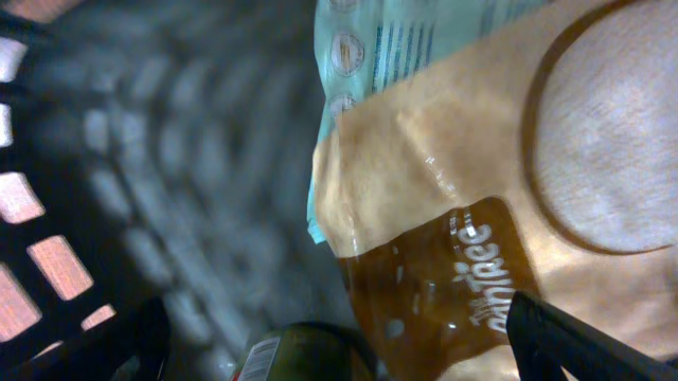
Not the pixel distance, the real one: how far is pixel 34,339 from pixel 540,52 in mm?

198

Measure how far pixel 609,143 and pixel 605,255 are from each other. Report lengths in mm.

39

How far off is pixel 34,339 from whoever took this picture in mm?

123

